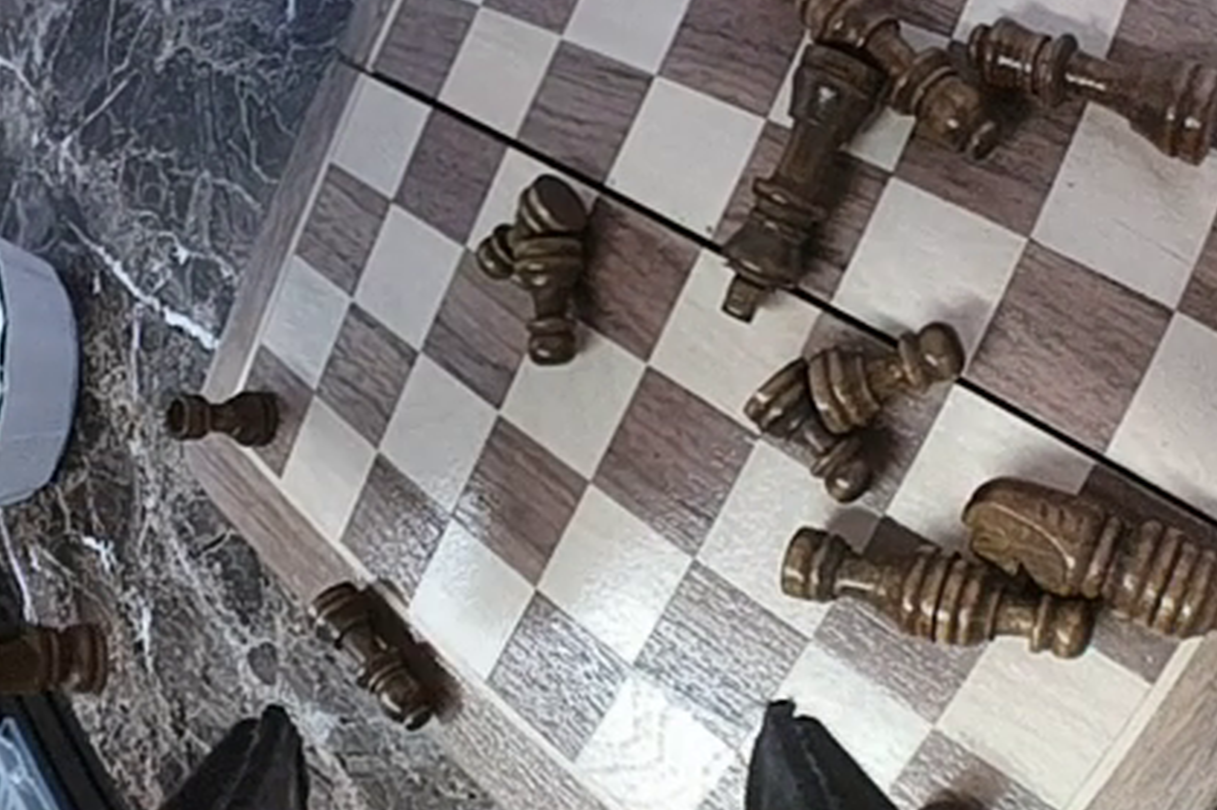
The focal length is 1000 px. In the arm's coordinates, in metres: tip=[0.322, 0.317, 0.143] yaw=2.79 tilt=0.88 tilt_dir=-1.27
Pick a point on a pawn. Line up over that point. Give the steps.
Pawn: at (1166, 100)
Going straight down, the gripper lands at: (852, 622)
Gap right in the image ≈ 0.069 m
Gap up in the image ≈ 0.086 m
Image right, in the arm's axes = (cos(yaw), sin(yaw)) = (cos(2.79), sin(2.79)) = (-0.939, 0.344)
Image up, in the arm's axes = (-sin(yaw), cos(yaw)) = (-0.344, -0.939)
Move = gap right · image right + gap up · image up = 0.069 · (-0.939, 0.344) + 0.086 · (-0.344, -0.939) = (-0.094, -0.057) m
New position = tip + move = (0.322, 0.317) + (-0.094, -0.057) = (0.228, 0.260) m
Length of the move = √((-0.094)² + (-0.057)²) = 0.110 m
Lined up already (within 0.02 m)? 0.110 ≥ 0.02, so no
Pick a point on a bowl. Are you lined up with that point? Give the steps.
Bowl: at (4, 436)
Going straight down, the gripper lands at: (852, 622)
Gap right in the image ≈ -0.344 m
Gap up in the image ≈ 0.041 m
Image right, in the arm's axes = (cos(yaw), sin(yaw)) = (cos(2.79), sin(2.79)) = (-0.939, 0.344)
Image up, in the arm's axes = (-sin(yaw), cos(yaw)) = (-0.344, -0.939)
Move = gap right · image right + gap up · image up = -0.344 · (-0.939, 0.344) + 0.041 · (-0.344, -0.939) = (0.309, -0.157) m
New position = tip + move = (0.322, 0.317) + (0.309, -0.157) = (0.631, 0.160) m
Length of the move = √(0.309² + (-0.157)²) = 0.347 m
Lined up (within 0.02 m)? 0.347 ≥ 0.02, so no
